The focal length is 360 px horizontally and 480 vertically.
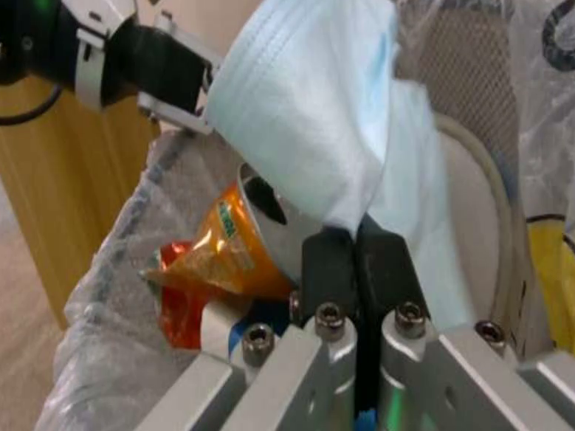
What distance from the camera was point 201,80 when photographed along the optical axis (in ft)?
0.96

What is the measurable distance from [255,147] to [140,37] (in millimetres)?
197

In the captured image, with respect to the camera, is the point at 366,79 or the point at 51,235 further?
the point at 51,235

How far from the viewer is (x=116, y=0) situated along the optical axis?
261 mm

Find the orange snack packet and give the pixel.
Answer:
(229, 245)

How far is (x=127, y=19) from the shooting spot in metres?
0.27

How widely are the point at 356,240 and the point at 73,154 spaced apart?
74.9 cm

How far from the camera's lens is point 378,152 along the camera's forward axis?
13.0 cm

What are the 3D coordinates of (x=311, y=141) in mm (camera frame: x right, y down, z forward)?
(8, -19, 119)

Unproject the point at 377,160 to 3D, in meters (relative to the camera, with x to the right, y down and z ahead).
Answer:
(0.033, -0.015, 0.129)

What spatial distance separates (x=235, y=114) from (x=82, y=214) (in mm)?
754

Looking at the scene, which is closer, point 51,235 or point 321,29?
point 321,29

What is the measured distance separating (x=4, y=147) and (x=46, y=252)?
16.2cm

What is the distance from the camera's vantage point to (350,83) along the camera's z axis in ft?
0.42

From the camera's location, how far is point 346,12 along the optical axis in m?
0.13

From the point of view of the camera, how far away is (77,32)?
262 millimetres

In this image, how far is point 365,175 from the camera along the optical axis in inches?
4.89
